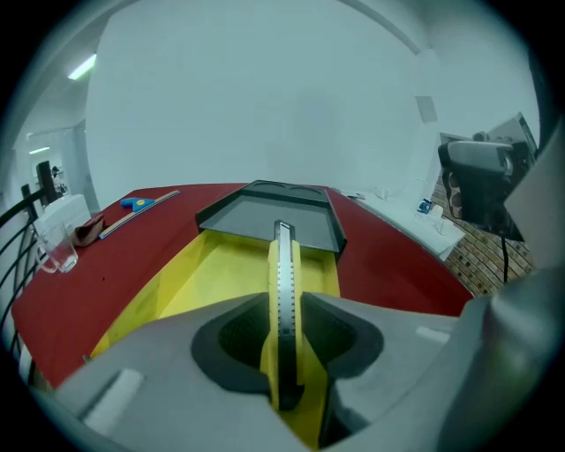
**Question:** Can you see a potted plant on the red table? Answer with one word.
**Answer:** No

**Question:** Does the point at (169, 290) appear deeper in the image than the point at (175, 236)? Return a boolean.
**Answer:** False

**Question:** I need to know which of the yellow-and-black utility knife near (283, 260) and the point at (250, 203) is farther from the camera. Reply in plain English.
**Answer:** The point at (250, 203), by depth.

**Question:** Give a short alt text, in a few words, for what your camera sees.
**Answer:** Robot gripper over a red table

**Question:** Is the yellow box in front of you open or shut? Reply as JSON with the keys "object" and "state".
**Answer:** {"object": "yellow box", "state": "open"}

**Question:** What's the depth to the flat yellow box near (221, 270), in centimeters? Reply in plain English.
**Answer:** Close to 18.9 centimetres.

